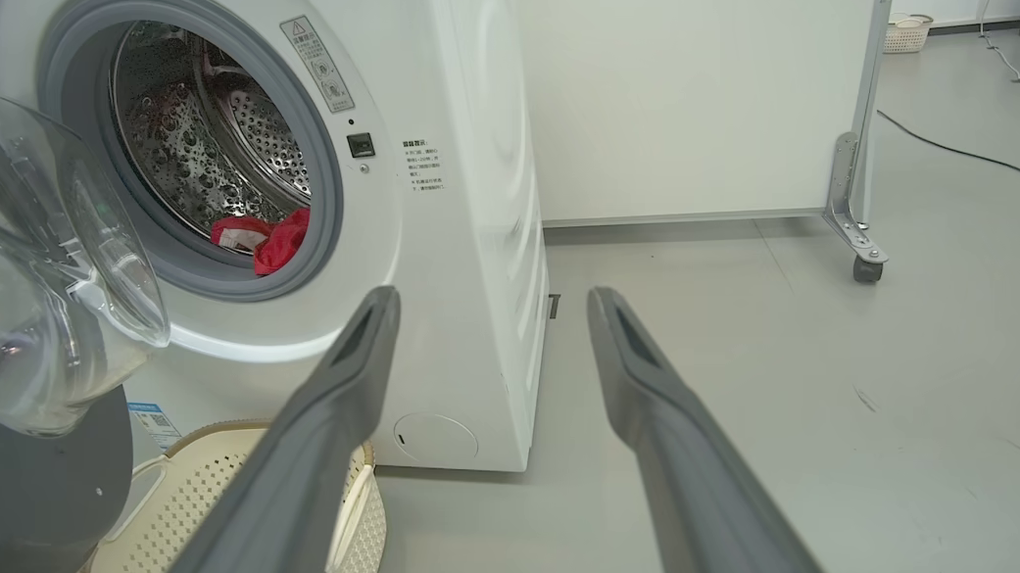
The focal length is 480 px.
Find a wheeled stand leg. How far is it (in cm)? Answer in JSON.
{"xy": [838, 214], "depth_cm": 96.5}
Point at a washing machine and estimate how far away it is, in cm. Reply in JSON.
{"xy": [267, 53], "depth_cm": 40.0}
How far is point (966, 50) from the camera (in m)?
2.057
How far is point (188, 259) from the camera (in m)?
0.582
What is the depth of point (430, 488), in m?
0.669
